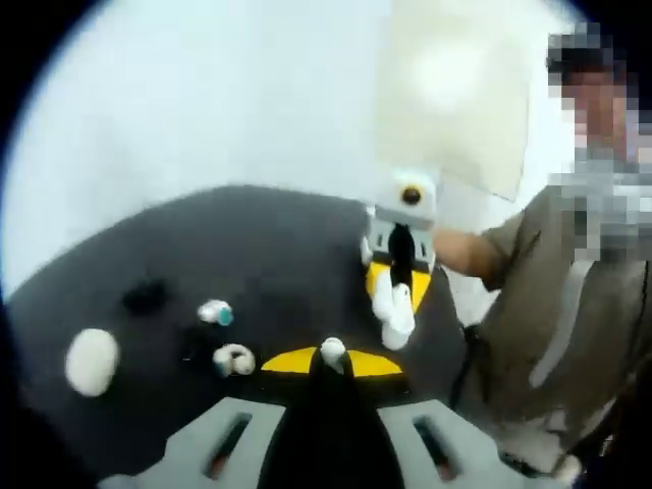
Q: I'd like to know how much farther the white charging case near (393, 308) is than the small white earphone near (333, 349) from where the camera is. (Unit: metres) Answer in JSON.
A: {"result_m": 0.040}
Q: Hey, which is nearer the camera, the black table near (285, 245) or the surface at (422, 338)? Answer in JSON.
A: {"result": "surface at (422, 338)"}
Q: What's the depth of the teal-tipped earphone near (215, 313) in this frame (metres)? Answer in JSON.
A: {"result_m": 0.158}
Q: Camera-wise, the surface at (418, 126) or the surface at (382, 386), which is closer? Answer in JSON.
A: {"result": "surface at (382, 386)"}
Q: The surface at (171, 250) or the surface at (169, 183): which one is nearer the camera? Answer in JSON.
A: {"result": "surface at (171, 250)"}
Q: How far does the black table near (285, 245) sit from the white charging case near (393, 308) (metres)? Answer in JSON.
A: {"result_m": 0.210}
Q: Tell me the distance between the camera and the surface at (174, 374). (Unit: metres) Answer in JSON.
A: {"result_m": 0.104}
